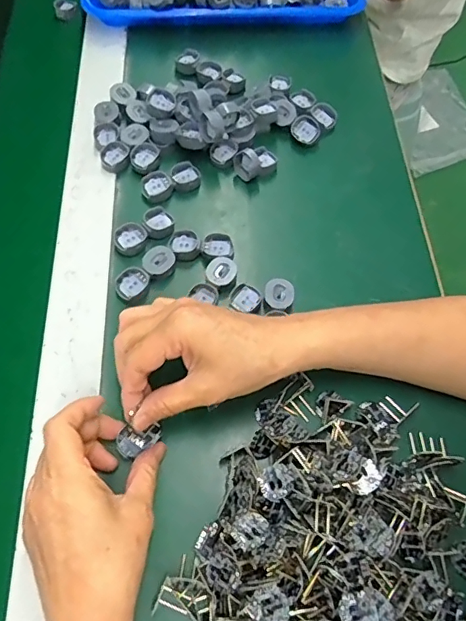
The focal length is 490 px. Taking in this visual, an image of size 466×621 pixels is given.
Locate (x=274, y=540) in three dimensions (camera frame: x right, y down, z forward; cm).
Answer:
(2.7, 15.0, 31.9)

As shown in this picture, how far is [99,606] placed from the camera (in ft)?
0.875

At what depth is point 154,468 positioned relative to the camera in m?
0.341

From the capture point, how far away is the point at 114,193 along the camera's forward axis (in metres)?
0.466

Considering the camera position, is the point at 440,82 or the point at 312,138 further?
the point at 440,82

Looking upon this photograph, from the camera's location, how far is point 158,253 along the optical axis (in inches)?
16.71

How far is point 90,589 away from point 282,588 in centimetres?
12.0

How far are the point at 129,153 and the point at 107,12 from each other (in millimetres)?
204

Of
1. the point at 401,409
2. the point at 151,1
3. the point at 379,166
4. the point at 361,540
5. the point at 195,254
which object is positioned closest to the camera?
the point at 361,540

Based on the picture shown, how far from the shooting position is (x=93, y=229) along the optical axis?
1.466 feet

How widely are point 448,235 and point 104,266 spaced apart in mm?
1269

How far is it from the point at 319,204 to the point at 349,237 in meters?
0.048

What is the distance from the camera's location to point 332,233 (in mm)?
463

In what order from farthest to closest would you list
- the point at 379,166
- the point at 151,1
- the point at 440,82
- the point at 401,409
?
the point at 440,82 → the point at 151,1 → the point at 379,166 → the point at 401,409

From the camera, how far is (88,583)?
0.890 ft

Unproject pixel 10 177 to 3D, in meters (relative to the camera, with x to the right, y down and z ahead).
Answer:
(-0.218, -0.130, 0.480)

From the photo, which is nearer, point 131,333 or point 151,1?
point 131,333

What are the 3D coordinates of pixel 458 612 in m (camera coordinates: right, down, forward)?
(0.150, 0.201, 0.326)

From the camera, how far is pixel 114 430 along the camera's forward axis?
35.7cm

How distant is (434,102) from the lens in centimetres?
154.8

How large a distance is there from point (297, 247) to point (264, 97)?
0.558 ft

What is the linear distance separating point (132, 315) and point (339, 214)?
0.766ft

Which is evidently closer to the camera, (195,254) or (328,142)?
(195,254)
